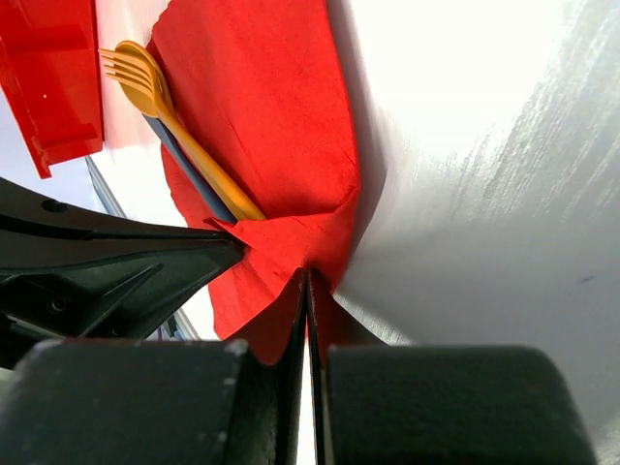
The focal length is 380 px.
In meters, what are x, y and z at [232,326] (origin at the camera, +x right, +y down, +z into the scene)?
(-0.053, 0.063, 0.251)

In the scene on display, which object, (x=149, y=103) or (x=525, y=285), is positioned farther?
(x=149, y=103)

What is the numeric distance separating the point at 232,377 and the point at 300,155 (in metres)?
0.099

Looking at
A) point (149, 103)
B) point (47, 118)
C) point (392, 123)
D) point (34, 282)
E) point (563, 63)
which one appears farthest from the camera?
point (47, 118)

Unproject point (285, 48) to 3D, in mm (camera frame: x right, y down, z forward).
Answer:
(-8, -55, 113)

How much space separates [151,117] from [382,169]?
18.0 cm

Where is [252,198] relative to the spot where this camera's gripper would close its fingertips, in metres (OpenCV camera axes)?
(-0.023, -0.033, 0.016)

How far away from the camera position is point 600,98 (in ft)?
0.199

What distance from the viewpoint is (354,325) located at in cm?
9.0

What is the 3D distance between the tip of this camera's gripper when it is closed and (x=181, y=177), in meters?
0.127

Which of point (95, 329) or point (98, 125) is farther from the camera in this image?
point (98, 125)

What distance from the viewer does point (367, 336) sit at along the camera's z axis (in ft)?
0.269

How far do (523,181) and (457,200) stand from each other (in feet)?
0.052

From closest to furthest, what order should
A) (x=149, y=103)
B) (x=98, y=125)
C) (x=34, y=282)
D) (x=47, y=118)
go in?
(x=34, y=282), (x=149, y=103), (x=47, y=118), (x=98, y=125)

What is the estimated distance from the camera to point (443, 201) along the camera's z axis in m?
0.092

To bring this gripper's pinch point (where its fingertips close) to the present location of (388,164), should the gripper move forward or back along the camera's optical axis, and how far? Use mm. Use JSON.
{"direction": "back", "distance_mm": 48}

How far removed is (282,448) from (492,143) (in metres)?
0.071

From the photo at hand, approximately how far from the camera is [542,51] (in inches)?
2.56

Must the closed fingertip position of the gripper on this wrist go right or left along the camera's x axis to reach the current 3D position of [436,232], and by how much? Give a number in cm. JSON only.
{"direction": "right", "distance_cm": 3.4}

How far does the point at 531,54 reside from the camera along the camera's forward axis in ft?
0.218

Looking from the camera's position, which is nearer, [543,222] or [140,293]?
[543,222]

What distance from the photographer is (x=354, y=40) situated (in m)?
0.097

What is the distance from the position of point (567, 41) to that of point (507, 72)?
1.0 cm

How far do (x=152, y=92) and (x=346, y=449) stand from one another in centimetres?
22.1

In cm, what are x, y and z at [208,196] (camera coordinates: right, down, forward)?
(-5.4, -1.9, 19.8)

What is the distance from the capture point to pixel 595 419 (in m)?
0.078

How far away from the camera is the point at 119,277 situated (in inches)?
6.40
